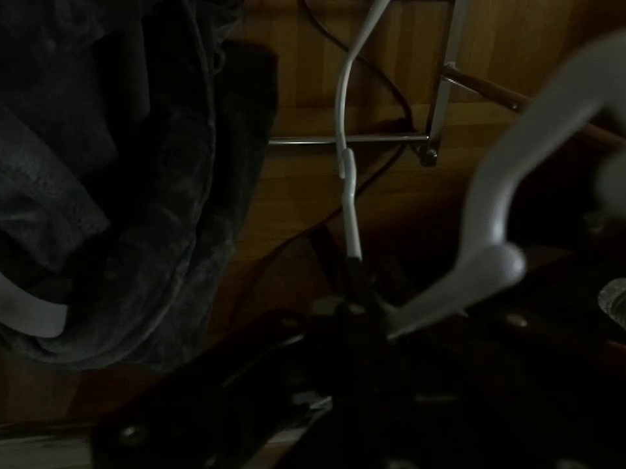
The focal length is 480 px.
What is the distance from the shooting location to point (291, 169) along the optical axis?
1.034m

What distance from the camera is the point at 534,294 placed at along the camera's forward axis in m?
0.777

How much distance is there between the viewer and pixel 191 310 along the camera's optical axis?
17.28 inches

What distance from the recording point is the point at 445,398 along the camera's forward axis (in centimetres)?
10.0

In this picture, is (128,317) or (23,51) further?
(128,317)

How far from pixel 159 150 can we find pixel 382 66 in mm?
616

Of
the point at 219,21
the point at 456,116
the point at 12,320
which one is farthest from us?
the point at 456,116

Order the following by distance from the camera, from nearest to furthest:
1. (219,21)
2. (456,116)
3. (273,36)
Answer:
(219,21) → (273,36) → (456,116)

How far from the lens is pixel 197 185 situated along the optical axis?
48.0 centimetres

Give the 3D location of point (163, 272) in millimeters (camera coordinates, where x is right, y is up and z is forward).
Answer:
(-115, -29, 360)

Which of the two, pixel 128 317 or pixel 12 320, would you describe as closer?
pixel 12 320

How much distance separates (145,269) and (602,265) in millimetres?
712

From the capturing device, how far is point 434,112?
925 mm

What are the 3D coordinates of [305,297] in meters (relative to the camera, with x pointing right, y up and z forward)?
(-0.021, -0.160, 1.215)

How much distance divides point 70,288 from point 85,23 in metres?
0.206

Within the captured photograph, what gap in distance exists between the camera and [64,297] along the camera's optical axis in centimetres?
29.5

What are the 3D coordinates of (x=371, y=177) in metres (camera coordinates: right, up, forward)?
(0.127, 0.126, 1.065)

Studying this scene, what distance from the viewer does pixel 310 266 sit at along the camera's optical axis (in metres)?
1.167

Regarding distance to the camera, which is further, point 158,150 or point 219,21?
point 219,21

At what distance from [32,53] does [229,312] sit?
978mm

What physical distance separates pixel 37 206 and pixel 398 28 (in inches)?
32.86

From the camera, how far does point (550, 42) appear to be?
40.20 inches

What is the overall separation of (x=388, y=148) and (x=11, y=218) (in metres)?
0.870
